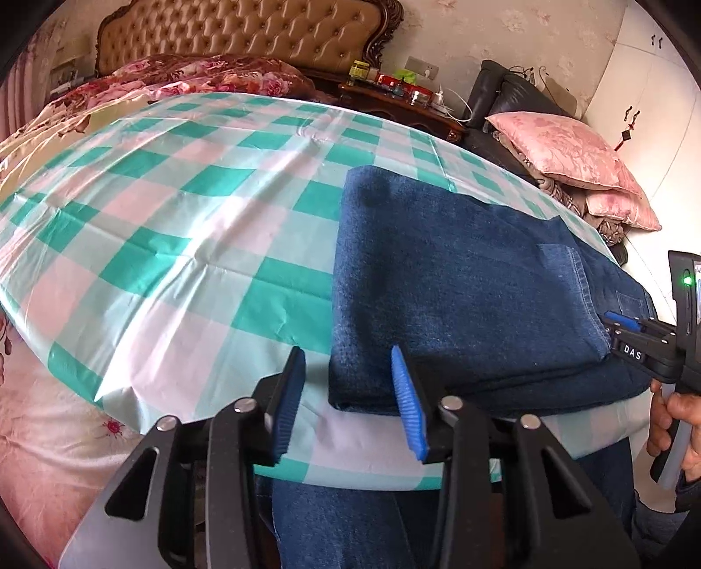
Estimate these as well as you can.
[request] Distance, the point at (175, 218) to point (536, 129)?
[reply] 1129 mm
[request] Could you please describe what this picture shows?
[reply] A folded piece of denim clothing lies on a checked cloth in a bedroom, with black gripper jaws in the foreground, a hand holding another gripper at the right, and a bed and a cluttered wooden side table behind.
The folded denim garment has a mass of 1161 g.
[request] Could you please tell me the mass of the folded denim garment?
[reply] The folded denim garment has a mass of 1161 g.
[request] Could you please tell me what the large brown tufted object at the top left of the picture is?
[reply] It is the headboard of a bed.
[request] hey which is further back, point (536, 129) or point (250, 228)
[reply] point (536, 129)
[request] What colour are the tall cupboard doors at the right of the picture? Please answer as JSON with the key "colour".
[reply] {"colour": "white"}
